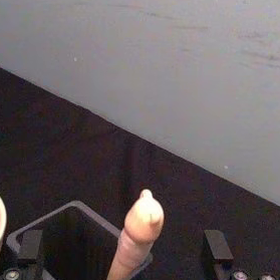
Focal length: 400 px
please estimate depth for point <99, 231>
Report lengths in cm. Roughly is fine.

around 23 centimetres

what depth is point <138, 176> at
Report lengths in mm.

around 482 millimetres

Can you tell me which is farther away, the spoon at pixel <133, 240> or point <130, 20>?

point <130, 20>

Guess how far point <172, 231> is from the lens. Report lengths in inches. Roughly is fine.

around 16 inches

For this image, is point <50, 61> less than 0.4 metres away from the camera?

no

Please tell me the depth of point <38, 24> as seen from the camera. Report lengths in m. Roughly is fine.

around 0.66 metres

